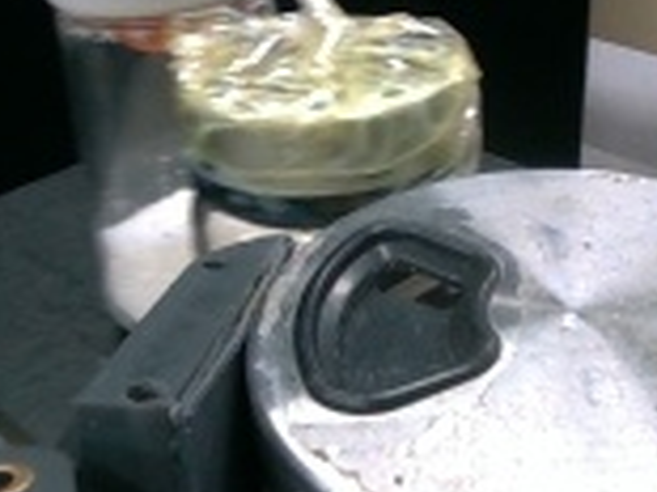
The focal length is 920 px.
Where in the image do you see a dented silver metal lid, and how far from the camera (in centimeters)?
[587, 366], 7.5 centimeters

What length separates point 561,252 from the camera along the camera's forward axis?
87 mm

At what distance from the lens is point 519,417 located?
0.071 m

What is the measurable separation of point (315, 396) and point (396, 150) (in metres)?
0.086

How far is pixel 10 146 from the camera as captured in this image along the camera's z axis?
1.339 meters

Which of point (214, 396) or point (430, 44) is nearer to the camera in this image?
point (214, 396)

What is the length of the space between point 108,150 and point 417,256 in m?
0.174

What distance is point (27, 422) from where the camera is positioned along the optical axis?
0.857 feet

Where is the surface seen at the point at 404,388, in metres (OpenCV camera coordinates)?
(0.006, 0.011, 0.075)

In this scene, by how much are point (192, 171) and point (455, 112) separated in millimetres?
49

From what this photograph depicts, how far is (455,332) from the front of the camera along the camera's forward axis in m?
0.080

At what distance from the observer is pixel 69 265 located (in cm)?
32.7

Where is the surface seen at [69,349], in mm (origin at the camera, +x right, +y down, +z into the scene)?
(-75, 31, 287)

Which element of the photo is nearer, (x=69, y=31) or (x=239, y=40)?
(x=239, y=40)

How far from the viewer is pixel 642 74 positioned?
2.485 meters

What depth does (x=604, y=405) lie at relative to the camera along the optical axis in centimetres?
7.2

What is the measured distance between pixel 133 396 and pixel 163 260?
184 millimetres

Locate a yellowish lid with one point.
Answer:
[324, 99]

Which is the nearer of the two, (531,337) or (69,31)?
(531,337)
